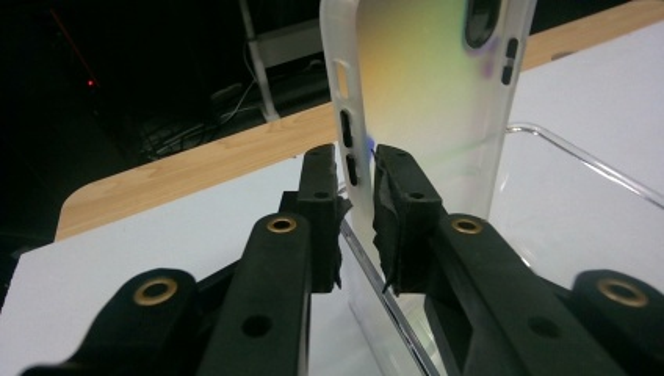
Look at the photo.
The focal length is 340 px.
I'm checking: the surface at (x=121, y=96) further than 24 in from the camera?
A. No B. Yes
B. Yes

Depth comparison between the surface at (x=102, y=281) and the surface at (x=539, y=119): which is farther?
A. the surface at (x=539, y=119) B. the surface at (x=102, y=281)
A. the surface at (x=539, y=119)

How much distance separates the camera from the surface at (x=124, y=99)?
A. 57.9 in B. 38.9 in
A. 57.9 in

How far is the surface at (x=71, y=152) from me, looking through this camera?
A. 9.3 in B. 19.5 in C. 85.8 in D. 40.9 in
D. 40.9 in

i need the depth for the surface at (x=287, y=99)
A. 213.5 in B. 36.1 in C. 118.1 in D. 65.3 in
D. 65.3 in

